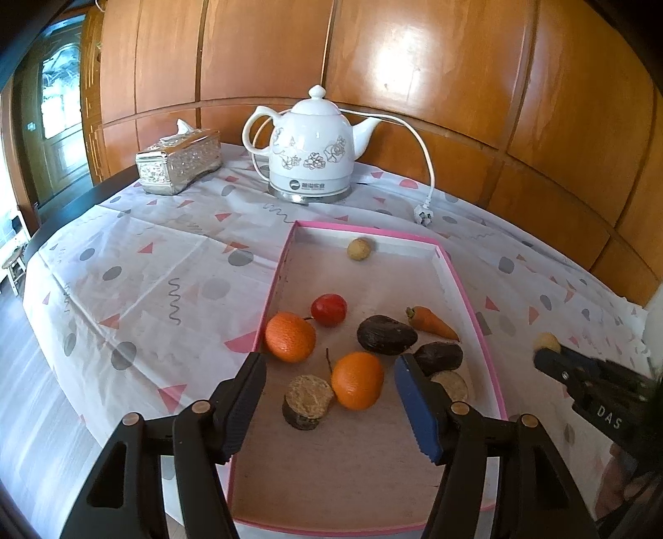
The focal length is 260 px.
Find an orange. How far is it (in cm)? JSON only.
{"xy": [357, 377], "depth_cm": 15.4}
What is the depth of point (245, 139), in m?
0.372
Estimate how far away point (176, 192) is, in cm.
40.7
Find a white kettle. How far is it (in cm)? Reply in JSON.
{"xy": [314, 148], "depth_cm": 34.0}
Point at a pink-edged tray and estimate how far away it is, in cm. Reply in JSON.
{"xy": [357, 474], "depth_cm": 13.6}
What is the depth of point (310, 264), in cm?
28.2
